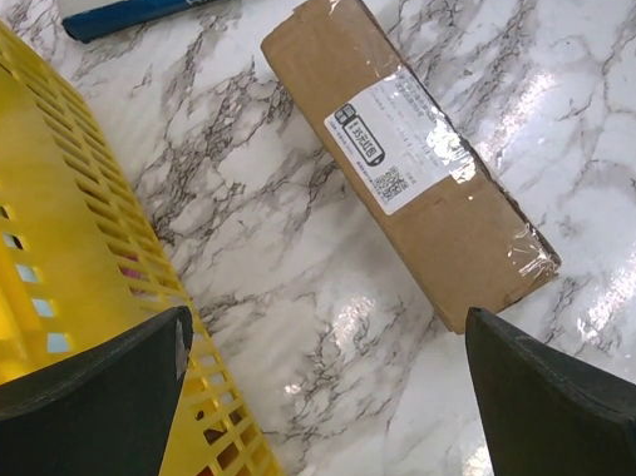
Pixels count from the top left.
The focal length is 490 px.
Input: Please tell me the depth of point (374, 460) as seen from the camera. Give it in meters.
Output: I'd say 0.348 m.
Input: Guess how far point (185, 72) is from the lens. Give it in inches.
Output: It's about 17.0 in away.
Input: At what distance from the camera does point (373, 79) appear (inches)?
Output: 12.4 in, roughly.
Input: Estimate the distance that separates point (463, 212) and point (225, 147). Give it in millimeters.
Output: It's about 212 mm.
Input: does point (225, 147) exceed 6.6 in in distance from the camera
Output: yes
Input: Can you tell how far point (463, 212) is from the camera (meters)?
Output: About 0.289 m from the camera.
